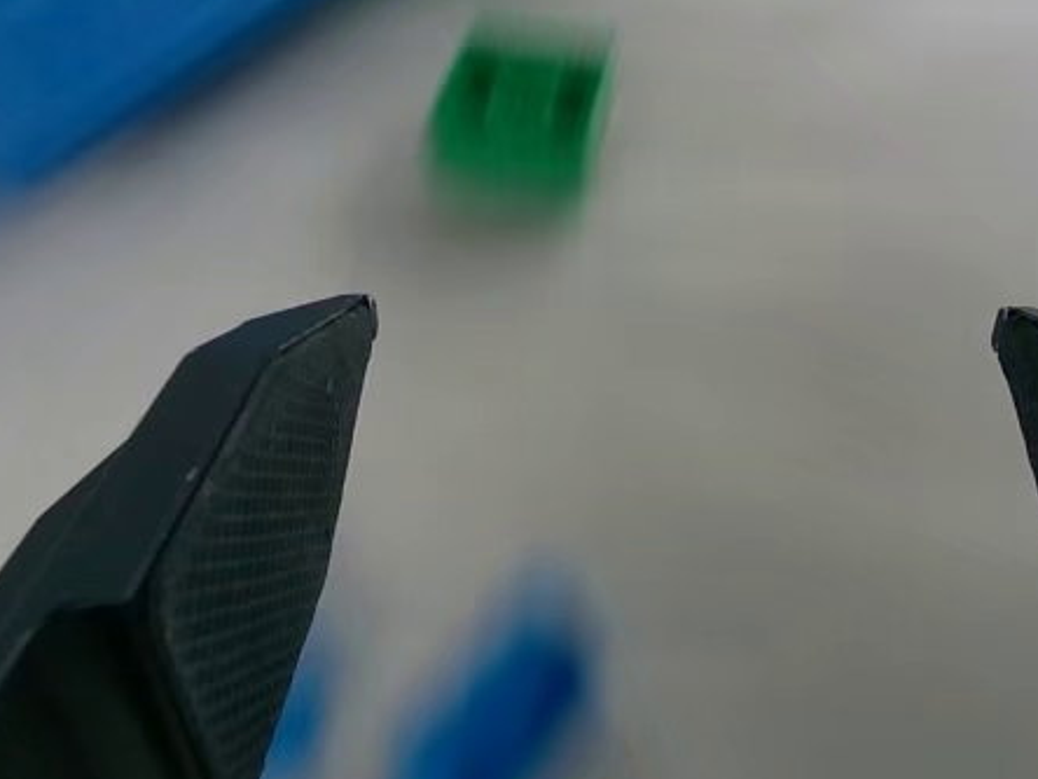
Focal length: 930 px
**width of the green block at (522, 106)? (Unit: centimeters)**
About 3.6 centimeters

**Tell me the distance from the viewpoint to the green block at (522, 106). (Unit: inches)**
About 7.7 inches

